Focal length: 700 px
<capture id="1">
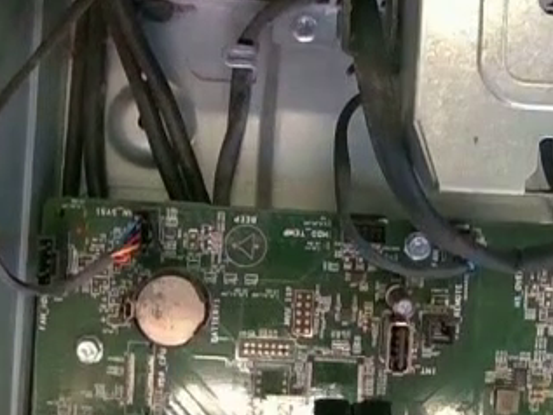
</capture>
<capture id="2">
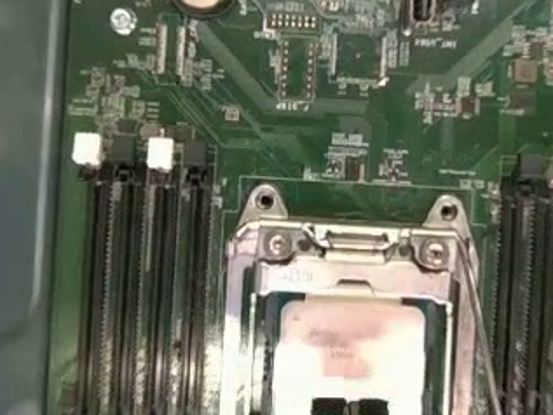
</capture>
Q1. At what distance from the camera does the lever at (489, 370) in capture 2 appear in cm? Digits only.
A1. 20.8

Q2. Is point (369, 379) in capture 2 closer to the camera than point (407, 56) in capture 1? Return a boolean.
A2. False

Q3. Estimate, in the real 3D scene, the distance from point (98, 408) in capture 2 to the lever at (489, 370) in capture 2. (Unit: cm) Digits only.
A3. 11.8

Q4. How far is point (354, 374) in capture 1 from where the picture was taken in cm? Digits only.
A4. 20.6

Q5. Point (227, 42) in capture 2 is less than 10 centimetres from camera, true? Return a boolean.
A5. False

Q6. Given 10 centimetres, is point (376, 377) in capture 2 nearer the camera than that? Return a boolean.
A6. False

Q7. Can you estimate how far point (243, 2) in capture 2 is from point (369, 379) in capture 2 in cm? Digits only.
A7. 11.9

